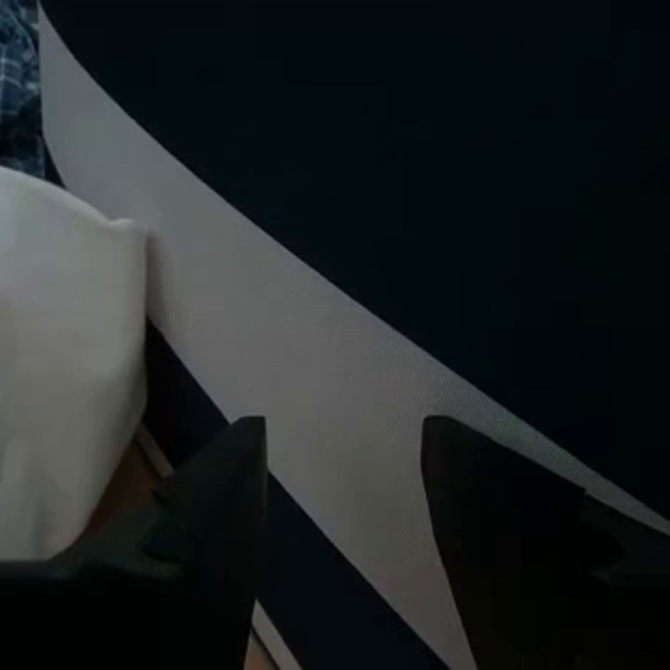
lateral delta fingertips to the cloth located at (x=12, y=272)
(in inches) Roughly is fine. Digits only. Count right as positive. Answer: -3
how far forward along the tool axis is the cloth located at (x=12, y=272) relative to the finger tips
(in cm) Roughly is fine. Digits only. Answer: 7
